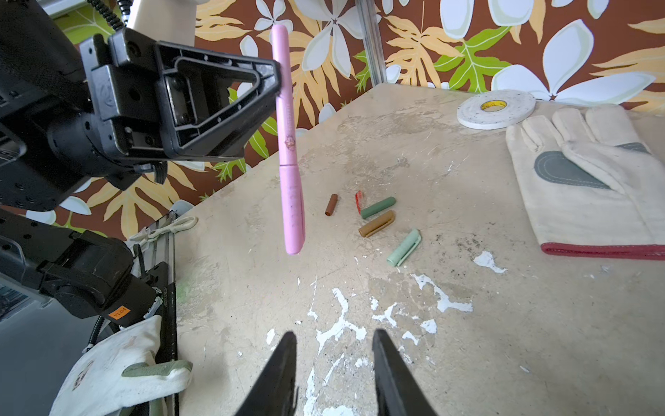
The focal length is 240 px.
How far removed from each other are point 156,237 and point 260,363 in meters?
0.45

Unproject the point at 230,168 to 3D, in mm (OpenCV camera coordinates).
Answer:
(-290, -104, 680)

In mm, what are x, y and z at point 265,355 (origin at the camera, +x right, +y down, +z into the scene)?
(-81, 166, 289)

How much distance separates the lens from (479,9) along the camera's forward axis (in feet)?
1.54

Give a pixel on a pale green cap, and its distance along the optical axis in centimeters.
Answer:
(405,246), 31.0 centimeters

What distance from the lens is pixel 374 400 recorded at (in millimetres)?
224

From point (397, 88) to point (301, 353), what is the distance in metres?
0.66

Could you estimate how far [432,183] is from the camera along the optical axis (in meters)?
0.39

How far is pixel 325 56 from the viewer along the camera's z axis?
0.69 metres

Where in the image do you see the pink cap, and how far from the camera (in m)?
(292, 209), 0.162 m

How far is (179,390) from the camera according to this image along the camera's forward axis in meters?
0.25

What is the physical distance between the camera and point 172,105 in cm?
15.0

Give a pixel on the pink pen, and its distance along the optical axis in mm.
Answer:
(287, 116), 154 mm

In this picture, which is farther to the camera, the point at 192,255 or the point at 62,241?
the point at 192,255

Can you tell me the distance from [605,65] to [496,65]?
6.55 inches

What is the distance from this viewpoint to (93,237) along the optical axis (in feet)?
1.09

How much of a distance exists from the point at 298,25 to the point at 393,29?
259mm

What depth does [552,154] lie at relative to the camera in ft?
1.07

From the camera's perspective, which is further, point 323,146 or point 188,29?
point 323,146

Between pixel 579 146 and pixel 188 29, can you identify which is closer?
pixel 188 29
